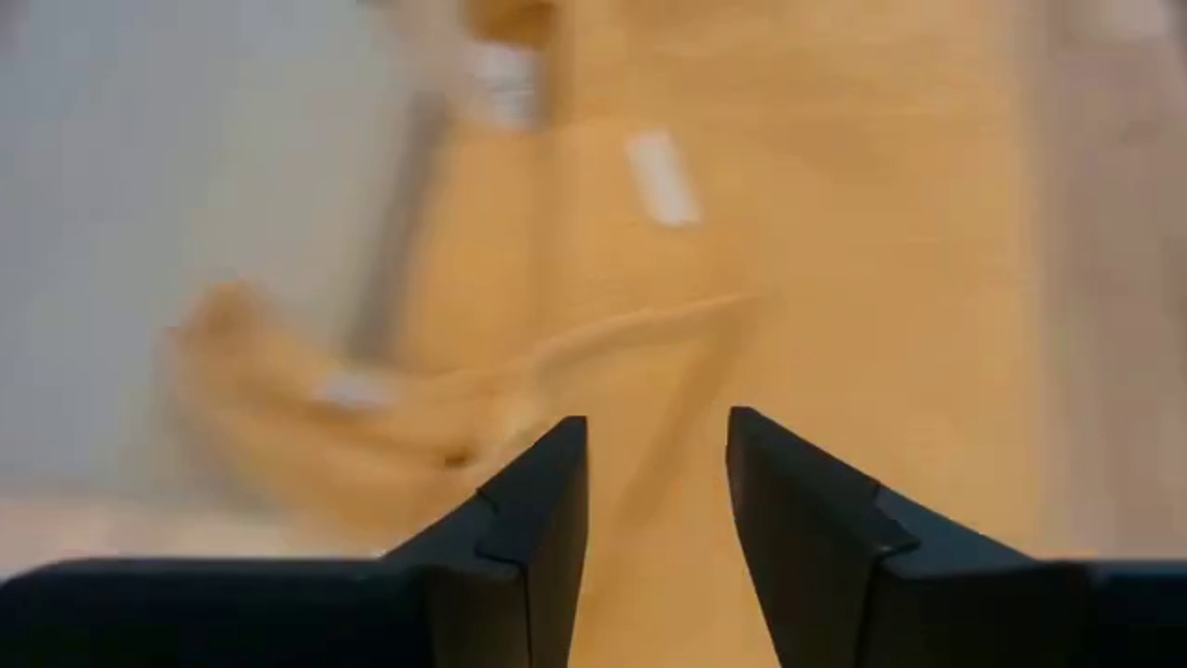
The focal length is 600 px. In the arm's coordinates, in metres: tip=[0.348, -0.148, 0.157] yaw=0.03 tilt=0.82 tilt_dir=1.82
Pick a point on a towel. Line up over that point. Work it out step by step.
Towel: at (779, 244)
Where the gripper would land: (715, 547)
Gap right in the picture ≈ 0.044 m
Gap up in the picture ≈ 0.142 m
Picture right, in the arm's axes = (cos(yaw), sin(yaw)) = (cos(0.03), sin(0.03)) = (1.000, 0.030)
Picture up, in the arm's axes = (-sin(yaw), cos(yaw)) = (-0.030, 1.000)
Move = gap right × picture right + gap up × picture up = 0.044 × (1.000, 0.030) + 0.142 × (-0.030, 1.000) = (0.040, 0.143) m
New position = tip + move = (0.348, -0.148) + (0.040, 0.143) = (0.388, -0.005) m
Length of the move = √(0.040² + 0.143²) = 0.148 m
Already lined up (within 0.02 m)? 0.148 ≥ 0.02, so no
